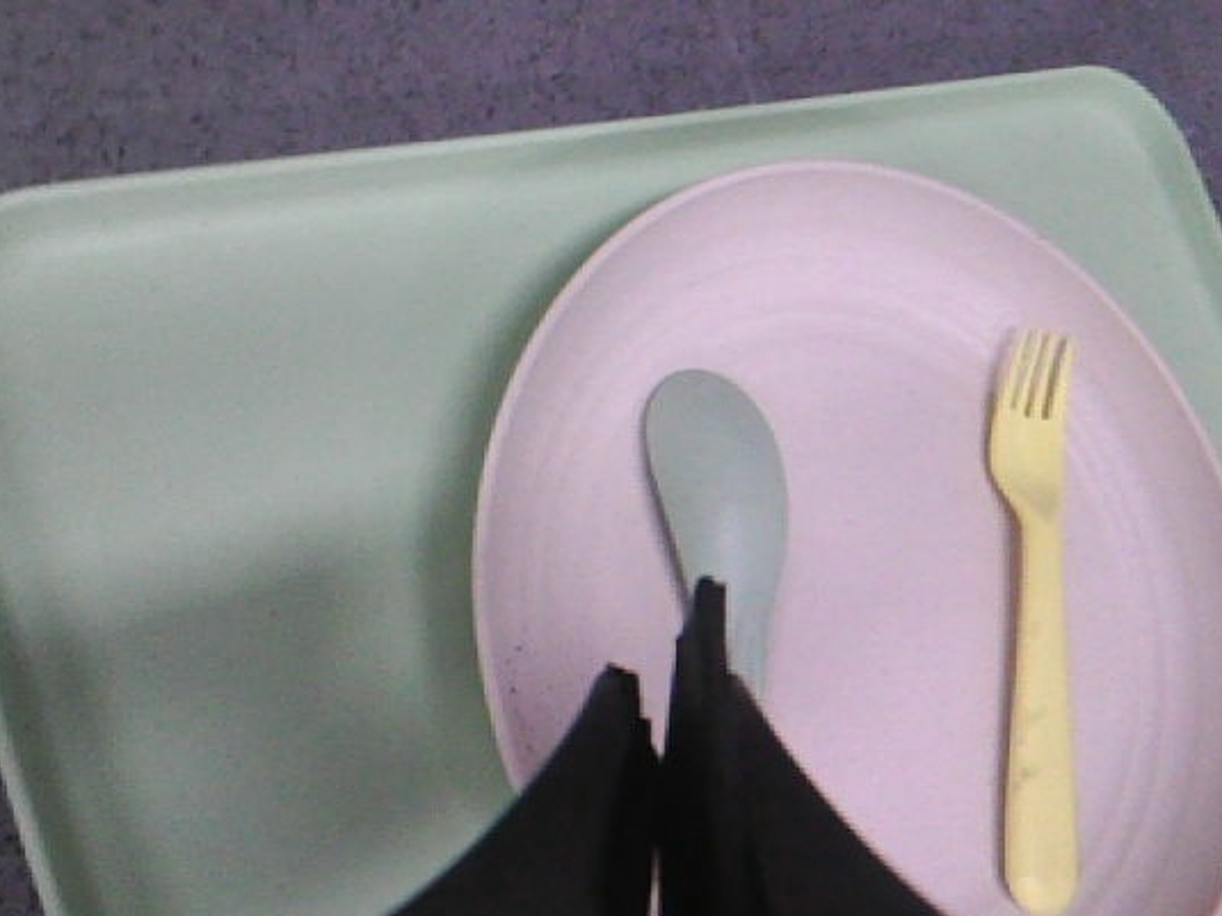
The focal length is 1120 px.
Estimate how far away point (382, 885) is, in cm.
22.7
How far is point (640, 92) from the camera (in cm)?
30.5
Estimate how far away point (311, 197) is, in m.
0.250
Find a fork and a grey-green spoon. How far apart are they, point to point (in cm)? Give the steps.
Fork: at (1031, 410), depth ~ 33.0 cm
Grey-green spoon: at (716, 462), depth ~ 26.9 cm
Gap in the image plane ~ 9.6 cm
Depth gap = 33.0 - 26.9 = 6.1 cm
Straight-line distance = sqrt(gap in the image plane**2 + depth gap**2) = sqrt(9.6**2 + 6.1**2) = 11.4 cm
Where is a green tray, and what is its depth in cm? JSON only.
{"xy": [229, 375], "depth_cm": 23.8}
